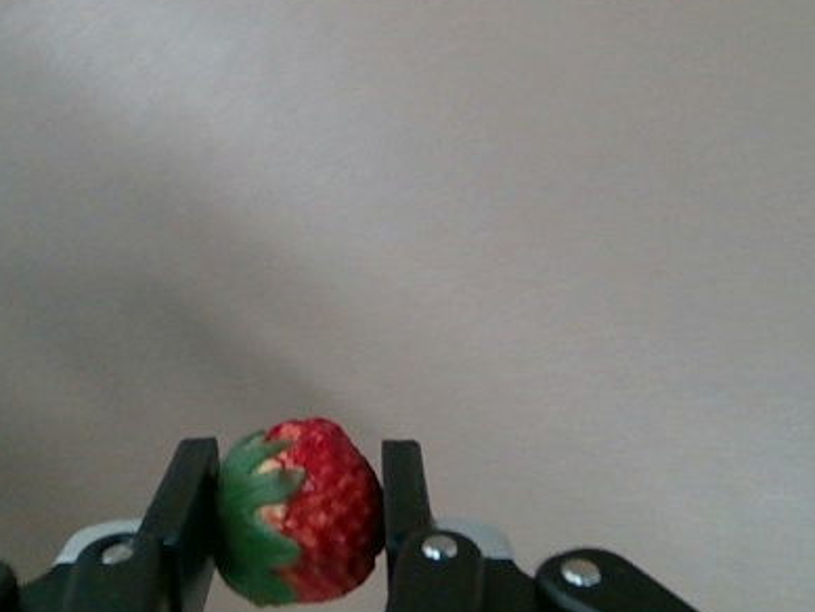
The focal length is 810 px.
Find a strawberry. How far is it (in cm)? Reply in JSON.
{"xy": [298, 514], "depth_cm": 13.1}
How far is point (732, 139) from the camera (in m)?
0.27
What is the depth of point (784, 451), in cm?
24.1
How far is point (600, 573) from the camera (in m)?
0.11
